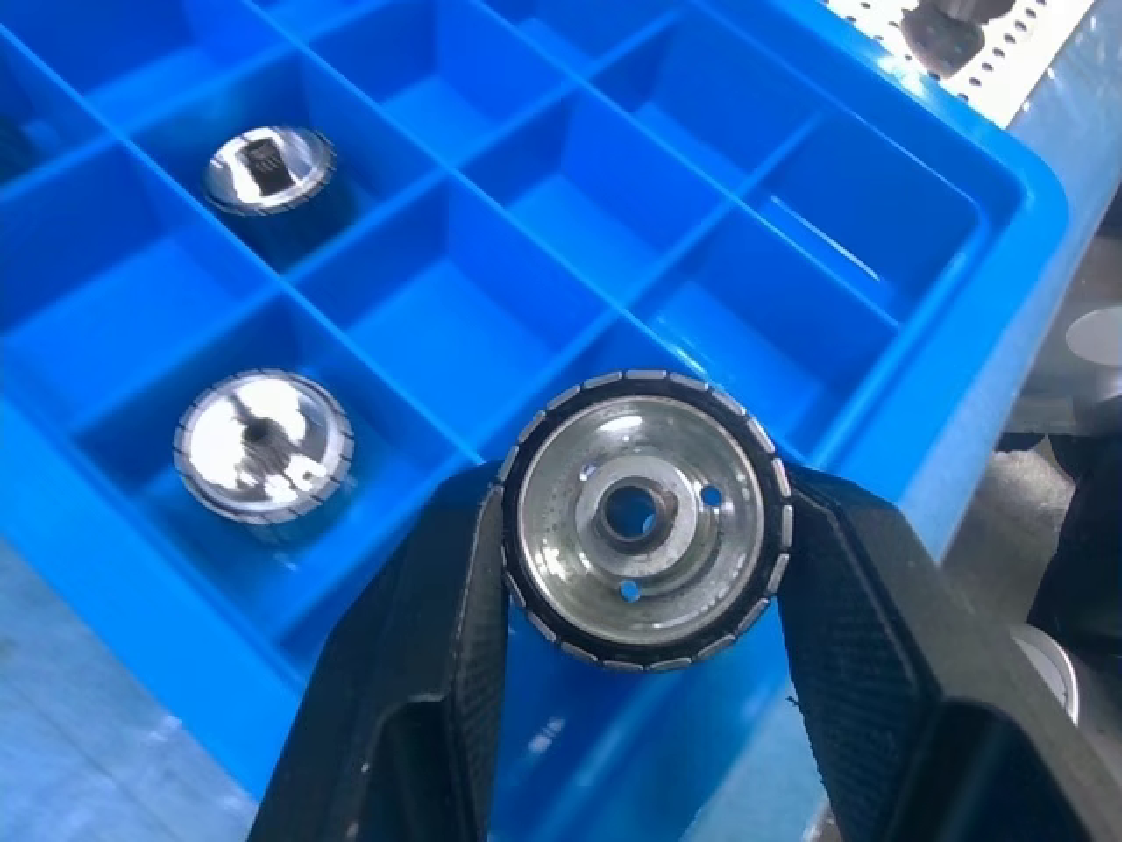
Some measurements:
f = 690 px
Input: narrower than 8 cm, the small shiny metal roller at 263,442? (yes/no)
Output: yes
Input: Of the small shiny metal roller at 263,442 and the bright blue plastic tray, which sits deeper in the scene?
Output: the bright blue plastic tray
